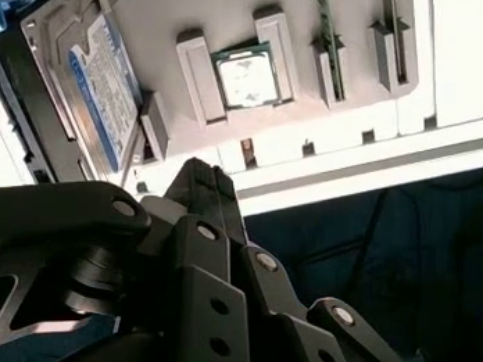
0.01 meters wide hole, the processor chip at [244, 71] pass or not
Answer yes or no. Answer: No.
